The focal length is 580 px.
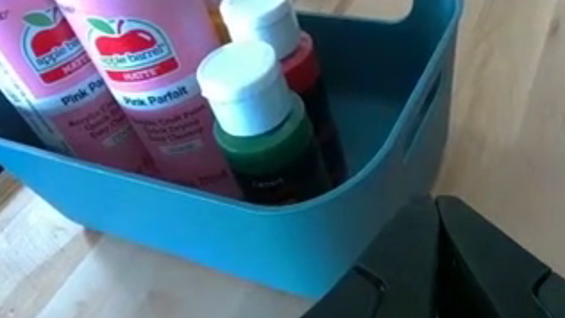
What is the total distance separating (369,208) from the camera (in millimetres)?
188

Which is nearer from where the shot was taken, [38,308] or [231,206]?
[231,206]

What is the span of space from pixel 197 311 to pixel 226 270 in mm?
20

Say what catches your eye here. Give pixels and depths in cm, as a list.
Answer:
- blue-grey bin (342, 192): 17.4 cm

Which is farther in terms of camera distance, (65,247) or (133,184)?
(65,247)

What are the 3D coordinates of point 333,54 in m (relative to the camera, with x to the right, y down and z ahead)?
(0.027, -0.055, 0.304)

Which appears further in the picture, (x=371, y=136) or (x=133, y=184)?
(x=371, y=136)

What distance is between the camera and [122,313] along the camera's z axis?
10.44 inches

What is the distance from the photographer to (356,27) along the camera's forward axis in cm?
28.6

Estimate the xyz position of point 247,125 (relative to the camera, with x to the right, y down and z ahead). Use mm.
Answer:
(-11, -11, 199)

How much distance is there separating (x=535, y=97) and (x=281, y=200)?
156 mm

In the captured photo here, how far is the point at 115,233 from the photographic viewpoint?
0.936ft

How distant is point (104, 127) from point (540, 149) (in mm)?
199

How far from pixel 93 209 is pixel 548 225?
192mm

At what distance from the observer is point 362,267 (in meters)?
0.075

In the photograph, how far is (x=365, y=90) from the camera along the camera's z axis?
1.009 ft

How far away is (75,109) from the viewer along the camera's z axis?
258 mm

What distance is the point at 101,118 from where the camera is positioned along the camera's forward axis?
0.265 metres
